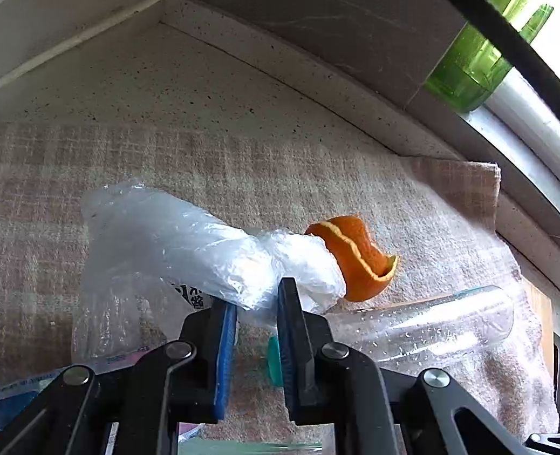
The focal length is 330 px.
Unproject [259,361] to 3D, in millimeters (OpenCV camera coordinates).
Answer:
(-12, 88, 206)

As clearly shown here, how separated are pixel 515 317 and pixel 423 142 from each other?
0.755 ft

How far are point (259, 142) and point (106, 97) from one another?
0.15 metres

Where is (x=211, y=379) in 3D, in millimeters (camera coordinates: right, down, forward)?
(-16, 37, 73)

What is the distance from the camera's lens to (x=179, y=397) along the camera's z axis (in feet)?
0.22

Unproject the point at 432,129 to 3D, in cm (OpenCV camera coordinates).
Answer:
(18.4, -11.3, 35.5)

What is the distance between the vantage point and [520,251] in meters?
0.38

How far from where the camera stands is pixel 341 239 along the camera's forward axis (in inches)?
7.98

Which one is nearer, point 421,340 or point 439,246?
point 421,340

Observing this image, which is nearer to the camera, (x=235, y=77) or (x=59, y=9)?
(x=59, y=9)

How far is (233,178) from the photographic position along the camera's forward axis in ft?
0.89

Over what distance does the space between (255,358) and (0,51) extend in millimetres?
330

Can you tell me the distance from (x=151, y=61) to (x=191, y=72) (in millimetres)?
50

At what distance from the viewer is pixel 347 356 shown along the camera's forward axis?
0.08m

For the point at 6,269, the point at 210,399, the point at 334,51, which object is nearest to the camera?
the point at 210,399

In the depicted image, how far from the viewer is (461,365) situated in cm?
24.1

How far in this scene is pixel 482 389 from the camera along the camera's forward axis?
0.23 m

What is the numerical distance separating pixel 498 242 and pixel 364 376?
0.37 meters

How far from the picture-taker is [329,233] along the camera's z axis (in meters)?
0.20

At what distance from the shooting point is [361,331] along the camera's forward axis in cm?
19.1

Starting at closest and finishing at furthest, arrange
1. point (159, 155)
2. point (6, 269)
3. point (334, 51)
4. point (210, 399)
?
point (210, 399), point (6, 269), point (159, 155), point (334, 51)

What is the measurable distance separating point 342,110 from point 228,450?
36.2 cm

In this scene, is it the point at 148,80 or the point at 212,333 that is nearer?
the point at 212,333
